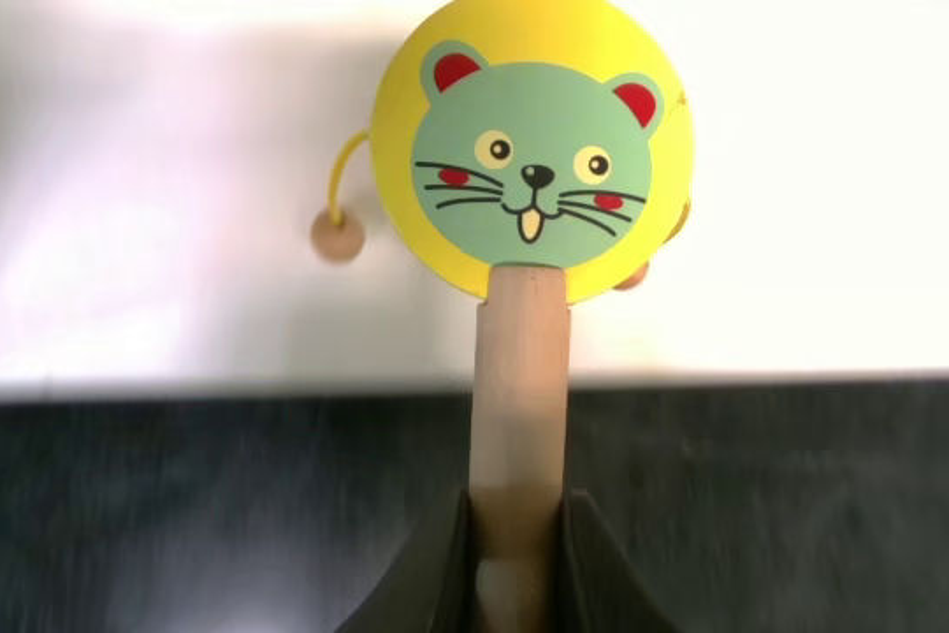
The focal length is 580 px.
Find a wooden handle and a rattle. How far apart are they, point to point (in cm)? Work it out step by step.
Wooden handle: pixel (519, 422), depth ≈ 8.5 cm
Rattle: pixel (529, 132), depth ≈ 8.2 cm
Gap across the image ≈ 4.2 cm
Depth gap = 8.5 − 8.2 = 0.3 cm
Straight-line distance = √(gap across the image² + depth gap²) = √(4.2² + 0.3²) = 4.2 cm
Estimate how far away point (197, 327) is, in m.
0.124
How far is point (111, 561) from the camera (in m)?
0.190
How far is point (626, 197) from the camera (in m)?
0.084
